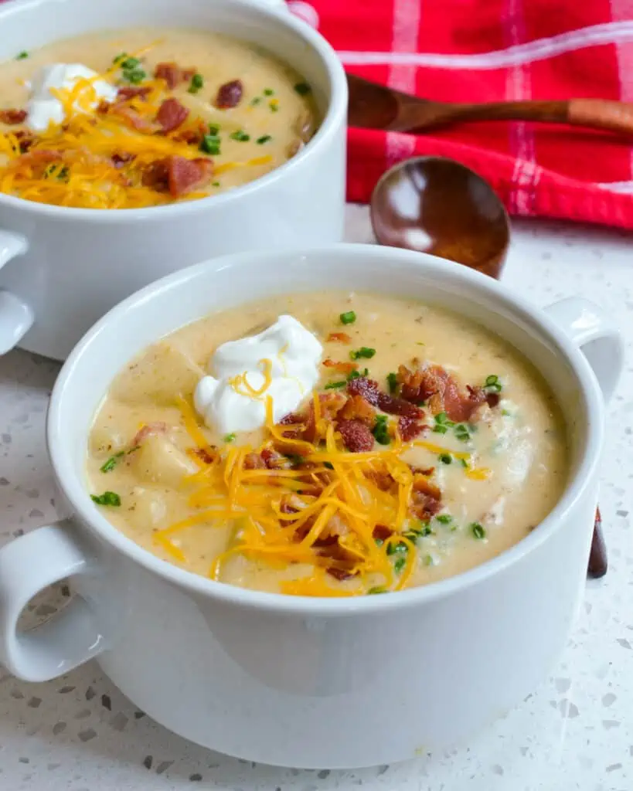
Which is at less depth: the dollop of sour cream at (x=259, y=377) or the rim of bowl at (x=331, y=603)? I'd say the rim of bowl.
Which is at less depth: the wooden spoon at (x=453, y=235) or the diced potato chunk at (x=158, y=377)? I'd say the diced potato chunk.
real length of the crumbled bacon bit at (x=439, y=392), in inches? Roughly 0.8 in.
Depth estimate for the crumbled bacon bit at (x=439, y=392), please. Use inches. 16.2 in or so.
